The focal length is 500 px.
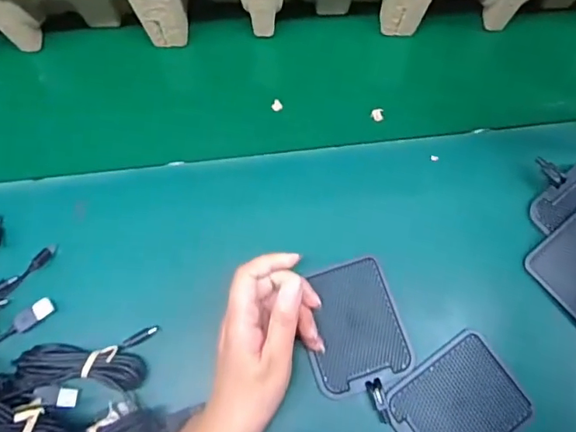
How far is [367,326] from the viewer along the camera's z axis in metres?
0.404

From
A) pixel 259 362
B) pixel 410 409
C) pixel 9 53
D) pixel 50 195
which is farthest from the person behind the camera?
pixel 9 53

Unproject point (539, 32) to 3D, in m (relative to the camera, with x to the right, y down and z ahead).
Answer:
(0.256, -0.187, 0.489)

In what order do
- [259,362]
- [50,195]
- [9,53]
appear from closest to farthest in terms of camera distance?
[259,362]
[50,195]
[9,53]

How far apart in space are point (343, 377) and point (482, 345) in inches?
4.43

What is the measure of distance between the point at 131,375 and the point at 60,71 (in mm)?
317

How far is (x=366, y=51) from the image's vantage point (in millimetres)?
525

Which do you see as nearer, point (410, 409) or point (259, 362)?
point (259, 362)

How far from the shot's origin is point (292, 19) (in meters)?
0.502

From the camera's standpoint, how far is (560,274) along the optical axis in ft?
1.355

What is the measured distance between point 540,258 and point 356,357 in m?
0.178

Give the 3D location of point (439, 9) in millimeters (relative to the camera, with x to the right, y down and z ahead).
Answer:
(156, -212, 497)

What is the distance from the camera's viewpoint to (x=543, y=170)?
421 mm

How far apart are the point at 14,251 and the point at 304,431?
0.280 metres

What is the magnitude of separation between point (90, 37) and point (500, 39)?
419mm

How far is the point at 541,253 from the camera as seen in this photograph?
0.417m

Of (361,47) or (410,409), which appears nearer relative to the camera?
(410,409)

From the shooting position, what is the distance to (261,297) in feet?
1.225

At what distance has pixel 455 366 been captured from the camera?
39.1cm

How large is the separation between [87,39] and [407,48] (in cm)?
32.9

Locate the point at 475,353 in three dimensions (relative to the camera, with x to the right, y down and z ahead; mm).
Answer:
(148, 108, 391)

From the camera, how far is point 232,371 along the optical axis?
0.331 m
